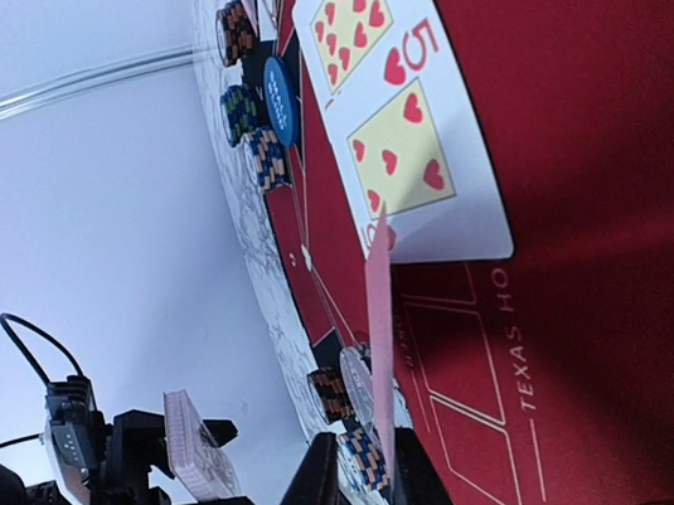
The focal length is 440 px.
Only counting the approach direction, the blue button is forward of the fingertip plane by 15.9 centimetres.
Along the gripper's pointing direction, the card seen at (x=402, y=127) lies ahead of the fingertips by 5.8 centimetres.
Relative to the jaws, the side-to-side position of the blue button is 4.1 centimetres to the left.
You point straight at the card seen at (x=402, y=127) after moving 1.1 centimetres to the right and 6.1 centimetres up.
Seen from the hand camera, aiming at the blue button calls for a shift up.
